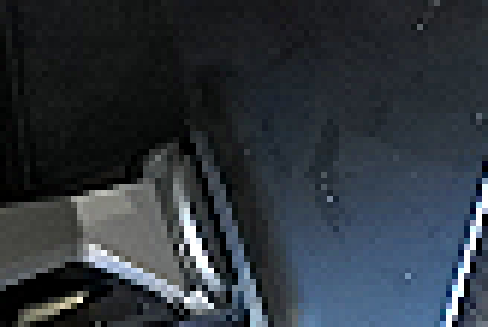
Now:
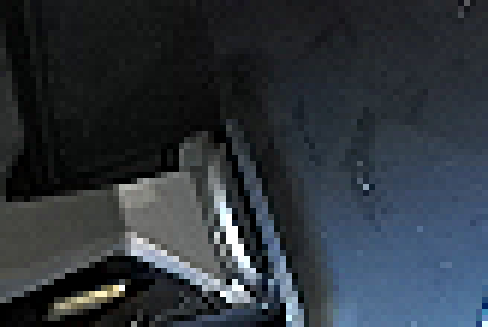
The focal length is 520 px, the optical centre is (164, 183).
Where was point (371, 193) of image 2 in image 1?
[336, 205]
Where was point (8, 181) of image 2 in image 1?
out of view
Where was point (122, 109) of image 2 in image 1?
[96, 120]
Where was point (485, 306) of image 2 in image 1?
[443, 315]
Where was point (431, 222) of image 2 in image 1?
[392, 233]
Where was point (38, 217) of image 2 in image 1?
out of view
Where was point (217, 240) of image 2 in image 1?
[181, 251]
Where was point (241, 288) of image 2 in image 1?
[204, 296]
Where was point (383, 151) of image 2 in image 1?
[347, 163]
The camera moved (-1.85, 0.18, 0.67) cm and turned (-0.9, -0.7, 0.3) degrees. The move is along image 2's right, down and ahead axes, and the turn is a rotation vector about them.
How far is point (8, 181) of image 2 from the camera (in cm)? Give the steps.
In image 1: out of view, so can't triangulate
Depth by eye ≈ 47.9 cm
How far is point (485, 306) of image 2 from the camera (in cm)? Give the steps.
In image 1: (443, 315)
Lens distortion: small
Corrected for the turn = (443, 315) rotated by (0.9, 0.7, -0.3) degrees = (451, 306)
Parallax in x = 451 - 485 = -34 px
Pixels from centre = 451 - 164 = 287 px
Depth = (focal length × move right - pixels from centre × move ahead) / parallax = (520 × (-1.85) - 287 × 0.67) / (-34) = (-962 - 192.29) / (-34) = -1154.29 / (-34) = 33.9 cm
